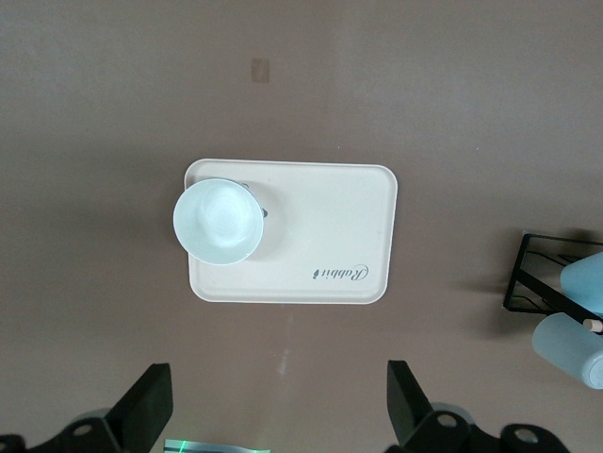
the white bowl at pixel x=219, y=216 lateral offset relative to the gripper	left: 11.3 centimeters
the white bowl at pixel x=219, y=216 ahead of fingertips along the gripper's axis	36.7 centimeters
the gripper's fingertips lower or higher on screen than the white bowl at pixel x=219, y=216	lower
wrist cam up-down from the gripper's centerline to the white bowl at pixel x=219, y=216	up: 5.0 centimeters
